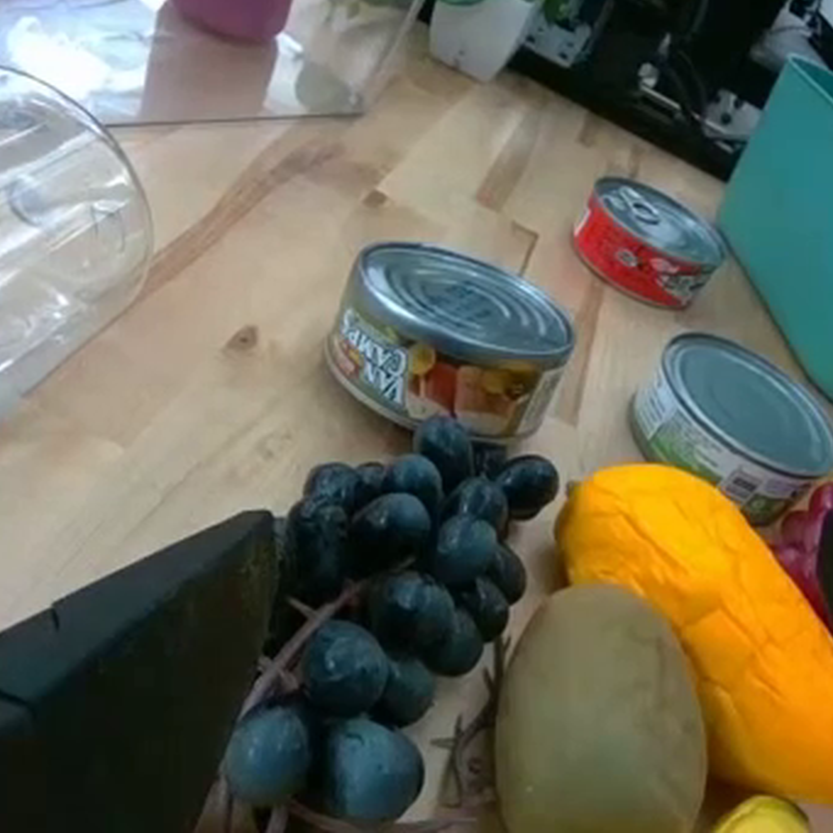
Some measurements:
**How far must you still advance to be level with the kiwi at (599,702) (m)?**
That'd be 0.046 meters.

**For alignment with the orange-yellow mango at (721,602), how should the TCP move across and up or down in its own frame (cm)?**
Move 5.3 centimeters right and 6.7 centimeters down.

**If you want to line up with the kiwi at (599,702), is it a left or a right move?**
The answer is right.

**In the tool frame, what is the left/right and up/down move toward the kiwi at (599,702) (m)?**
The gripper should go 0.016 meters right and 0.067 meters down.

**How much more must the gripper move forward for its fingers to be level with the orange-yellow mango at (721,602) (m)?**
Looks like 0.084 meters.

